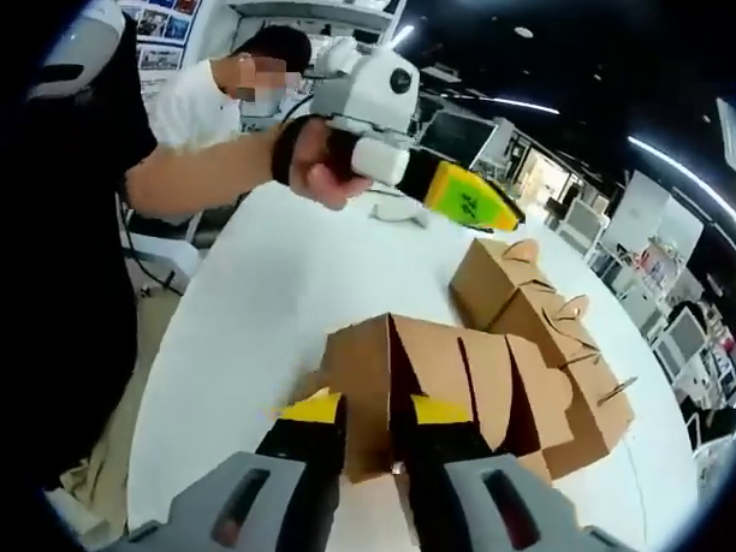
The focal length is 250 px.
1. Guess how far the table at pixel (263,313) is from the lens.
About 22.8 centimeters.
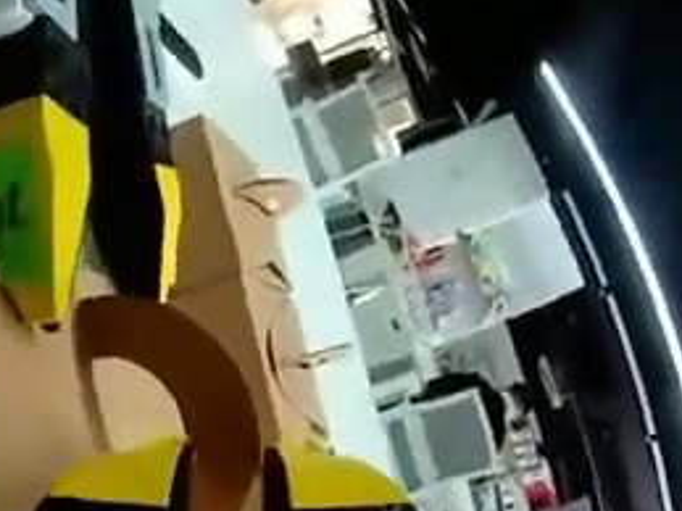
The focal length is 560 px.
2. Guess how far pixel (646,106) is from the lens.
About 293.2 centimeters.
